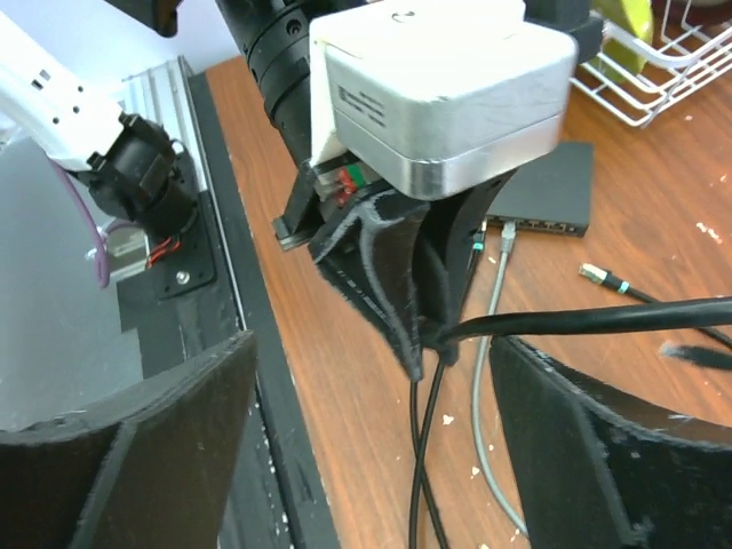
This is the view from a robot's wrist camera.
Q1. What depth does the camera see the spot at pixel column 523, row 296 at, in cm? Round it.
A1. 43 centimetres.

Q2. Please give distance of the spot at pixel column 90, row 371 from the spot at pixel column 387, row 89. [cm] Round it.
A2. 51 centimetres.

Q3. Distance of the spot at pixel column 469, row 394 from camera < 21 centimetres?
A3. Nope.

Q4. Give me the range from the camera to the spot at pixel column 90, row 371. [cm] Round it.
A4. 47 centimetres.

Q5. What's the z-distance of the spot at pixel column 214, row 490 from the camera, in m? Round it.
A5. 0.11 metres.

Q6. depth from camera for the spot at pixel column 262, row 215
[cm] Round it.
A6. 52 centimetres.

